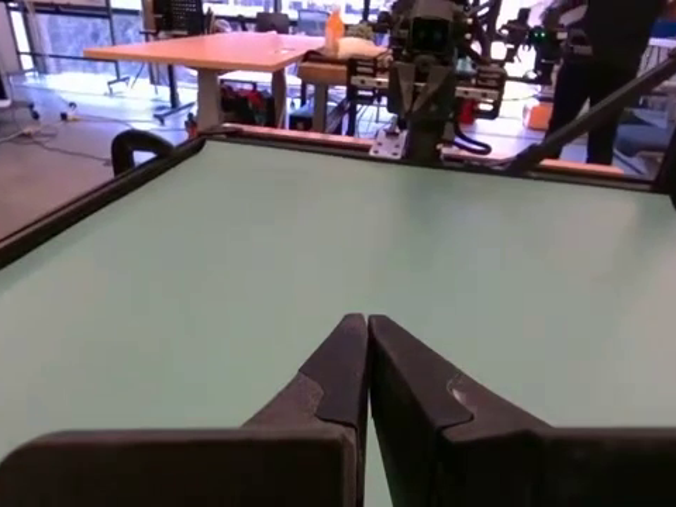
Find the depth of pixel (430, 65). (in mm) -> That's 524 mm.
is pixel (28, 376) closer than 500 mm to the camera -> Yep.
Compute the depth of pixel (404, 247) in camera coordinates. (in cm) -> Estimated at 51.5 cm.
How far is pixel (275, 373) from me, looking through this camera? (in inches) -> Close to 13.0 in.
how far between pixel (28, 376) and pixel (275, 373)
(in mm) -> Roughly 172 mm.
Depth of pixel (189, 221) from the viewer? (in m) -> I'd estimate 0.533 m.
